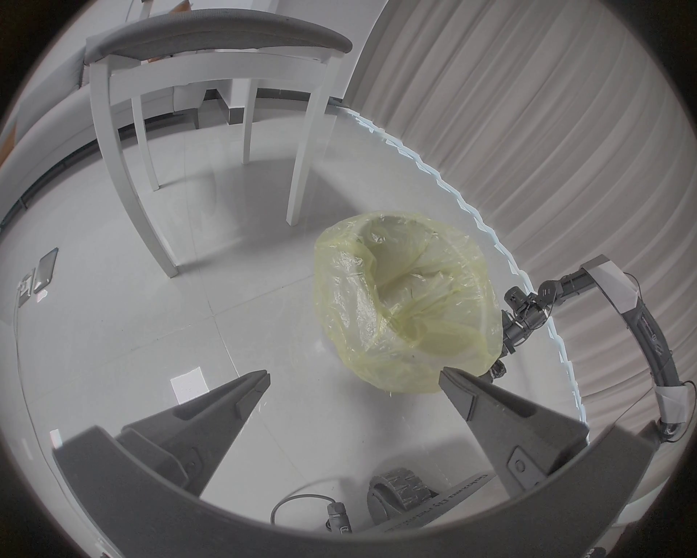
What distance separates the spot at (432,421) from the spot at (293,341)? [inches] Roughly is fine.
Just about 15 inches.
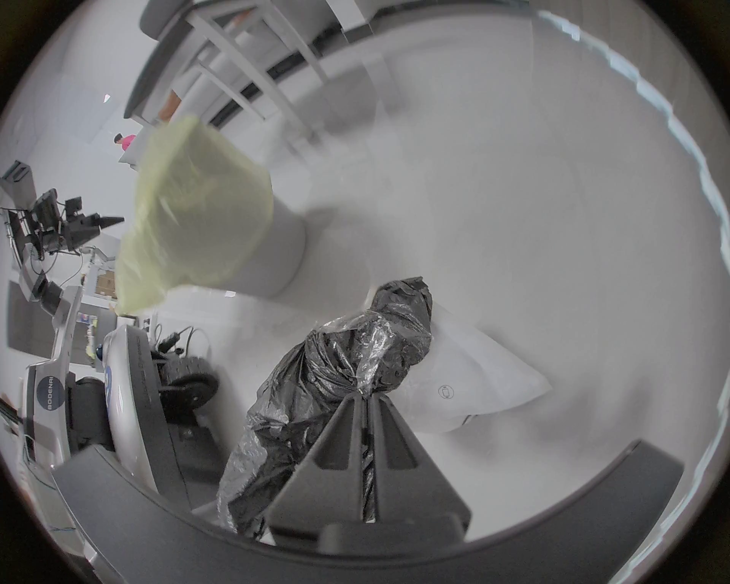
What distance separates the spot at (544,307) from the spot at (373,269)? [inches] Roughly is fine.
Just about 9 inches.
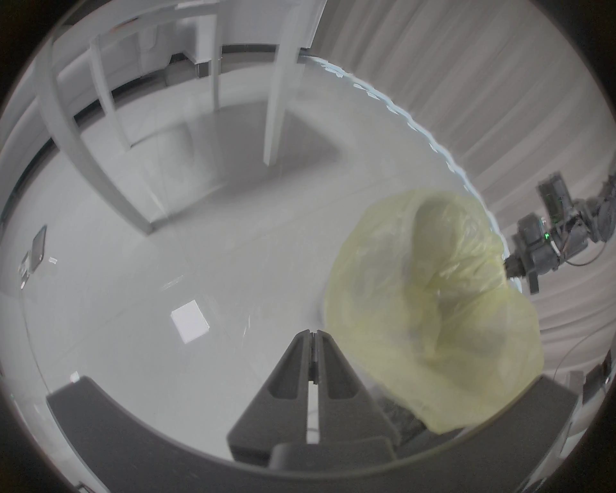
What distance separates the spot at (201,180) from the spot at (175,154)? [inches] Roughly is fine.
Just about 6 inches.
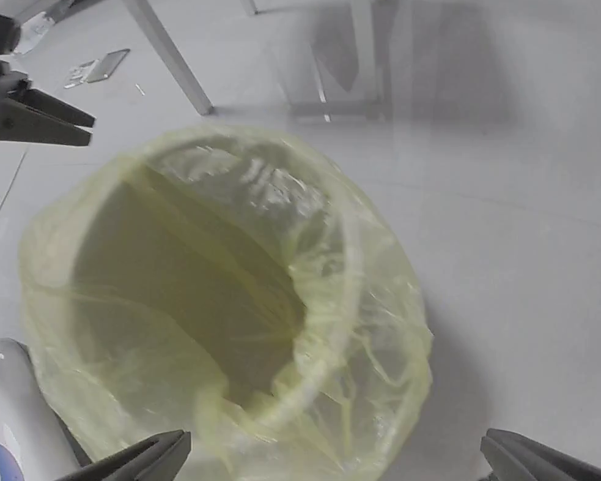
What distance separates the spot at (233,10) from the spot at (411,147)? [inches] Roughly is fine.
Just about 28 inches.
